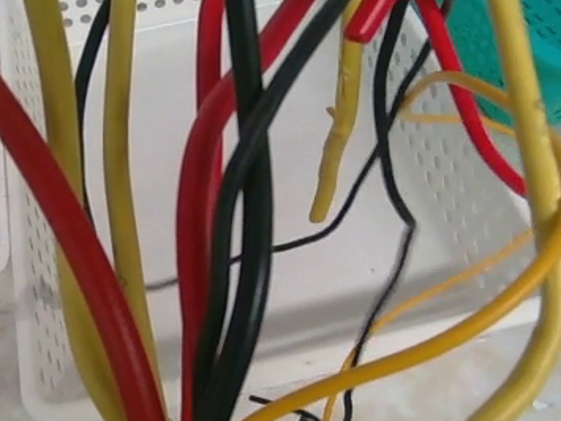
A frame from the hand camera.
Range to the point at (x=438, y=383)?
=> 35.8 cm
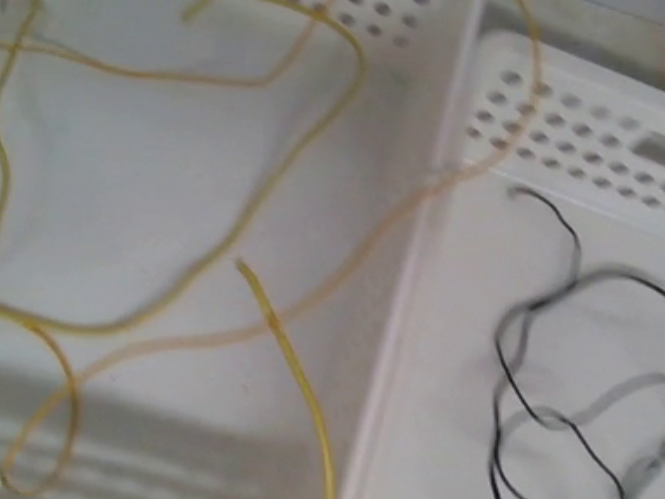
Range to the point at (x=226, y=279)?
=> 31.9 cm
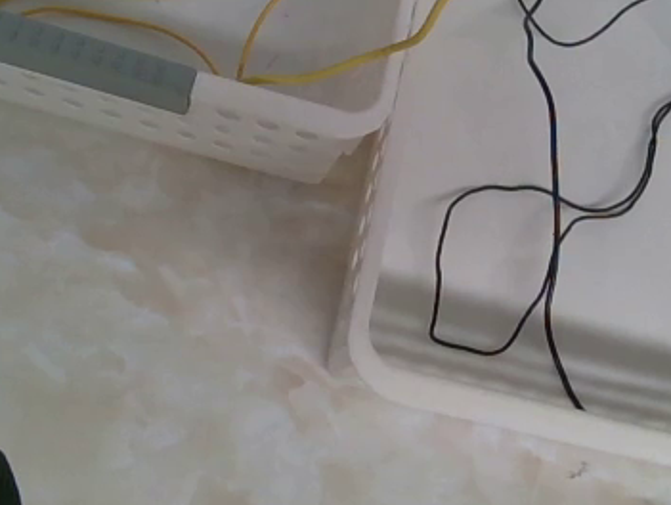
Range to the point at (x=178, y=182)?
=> 31.7 cm
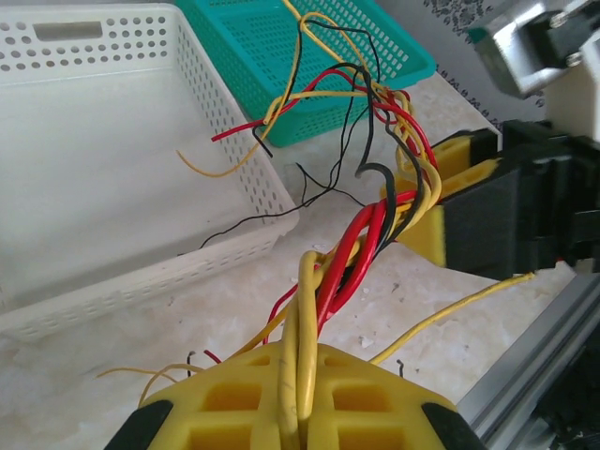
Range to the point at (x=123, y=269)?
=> 35.3 cm
